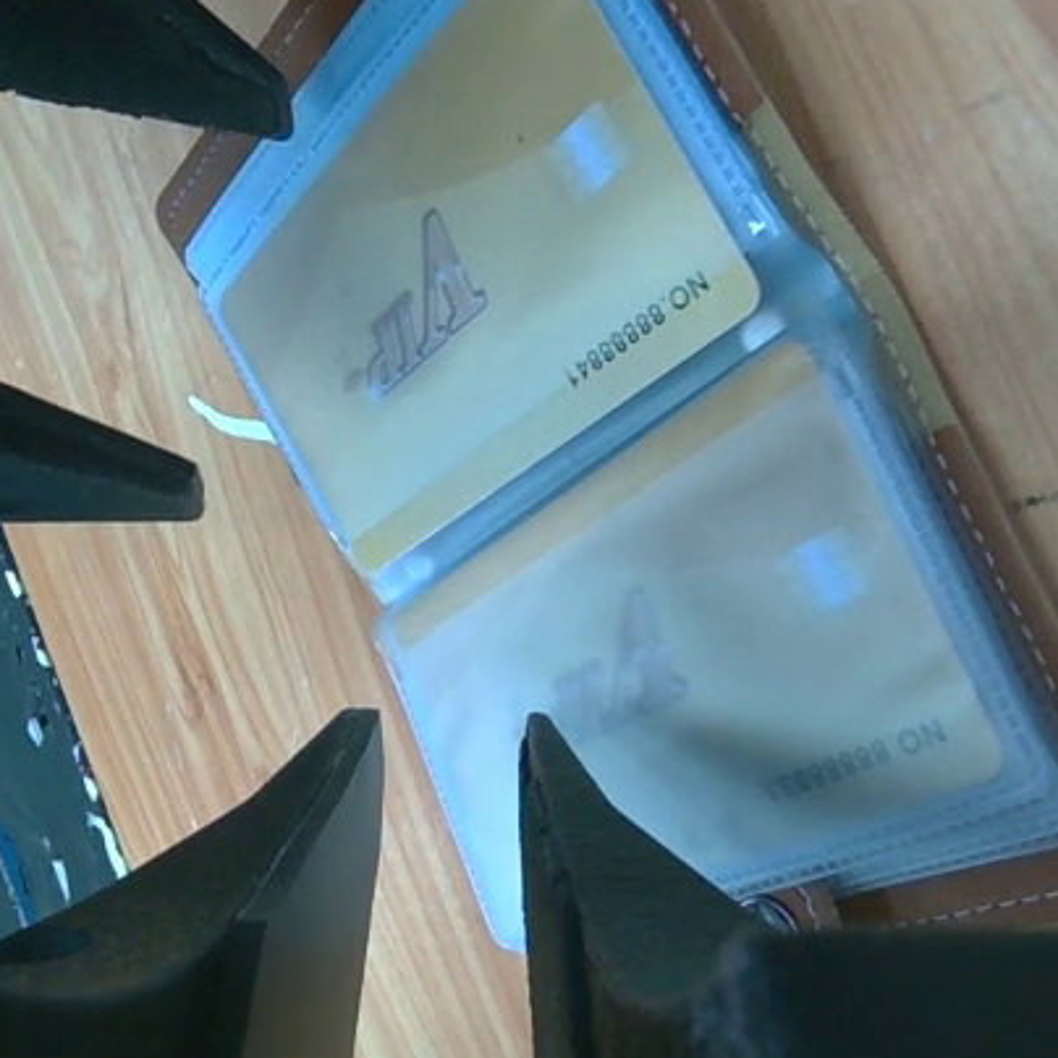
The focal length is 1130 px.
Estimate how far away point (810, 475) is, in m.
0.130
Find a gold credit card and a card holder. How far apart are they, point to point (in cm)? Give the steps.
Gold credit card: at (493, 273), depth ≈ 15.3 cm
Card holder: at (556, 305), depth ≈ 14.8 cm
Offset across the image ≈ 1.0 cm
Depth offset = 15.3 - 14.8 = 0.5 cm
Total distance = sqrt(offset across the image^2 + depth offset^2) = sqrt(1.0^2 + 0.5^2) = 1.1 cm
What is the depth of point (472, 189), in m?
0.150
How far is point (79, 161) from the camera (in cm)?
23.7
